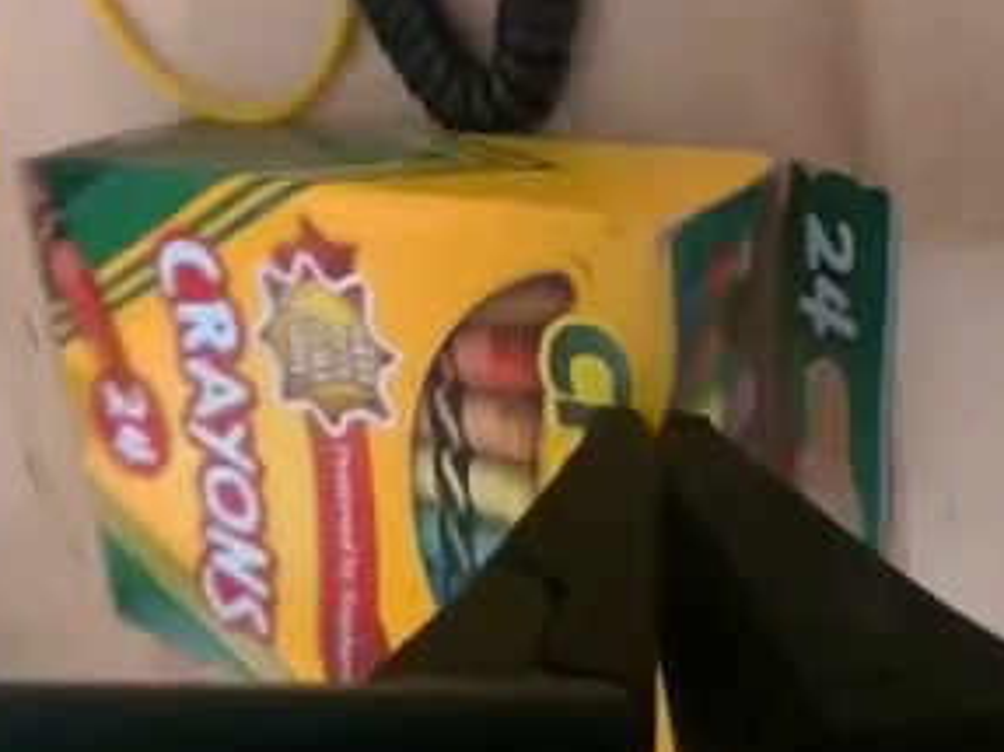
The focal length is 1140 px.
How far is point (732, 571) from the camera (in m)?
0.074
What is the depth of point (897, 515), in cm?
15.3
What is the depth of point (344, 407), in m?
0.129
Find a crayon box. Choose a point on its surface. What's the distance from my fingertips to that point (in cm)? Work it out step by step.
Where the fingertips would meet: pixel (670, 455), depth: about 10.9 cm
Crayon box: pixel (355, 306), depth: about 12.5 cm
Ahead = object depth - fingertip depth = 12.5 - 10.9 = 1.6 cm
Right of the fingertips: about -3.3 cm
Down from the fingertips: about -1.4 cm
Distance = sqrt(ahead^2 + right^2 + down^2) = sqrt(1.6^2 + (-3.3)^2 + (-1.4)^2) = 3.9 cm
